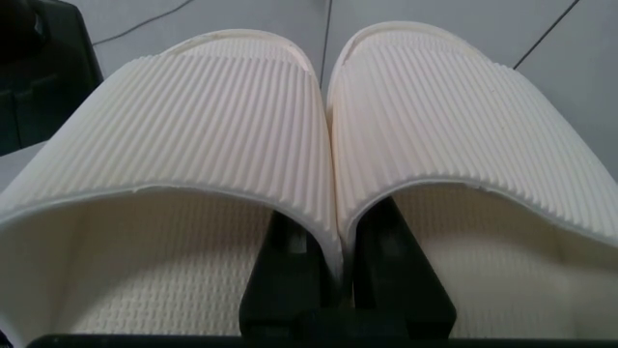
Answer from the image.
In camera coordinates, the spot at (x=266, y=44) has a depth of 16.4 centimeters.
